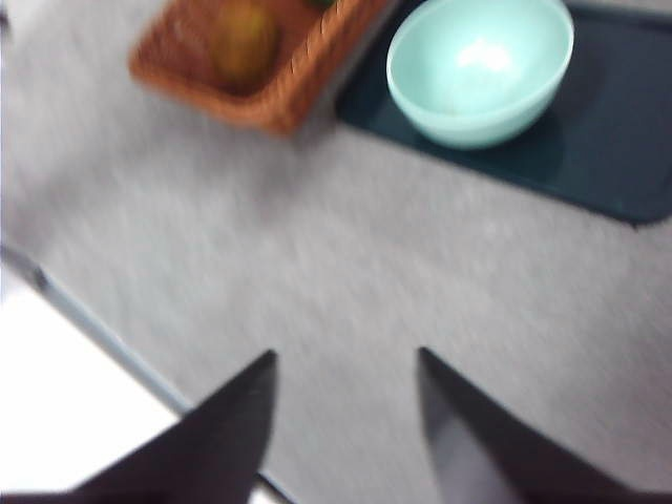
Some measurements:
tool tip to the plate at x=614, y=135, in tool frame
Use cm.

Roughly 18.1 cm right, 2.8 cm up and 22.2 cm forward.

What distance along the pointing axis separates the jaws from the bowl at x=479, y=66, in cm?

That'd be 29.3 cm.

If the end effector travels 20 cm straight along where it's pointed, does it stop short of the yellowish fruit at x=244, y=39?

Yep

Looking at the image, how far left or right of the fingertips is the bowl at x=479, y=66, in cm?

10.5 cm right.

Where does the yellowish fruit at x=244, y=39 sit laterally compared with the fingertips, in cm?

I'd say 8.7 cm left.

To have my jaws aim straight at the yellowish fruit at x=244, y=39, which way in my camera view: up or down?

Up, in the camera frame.

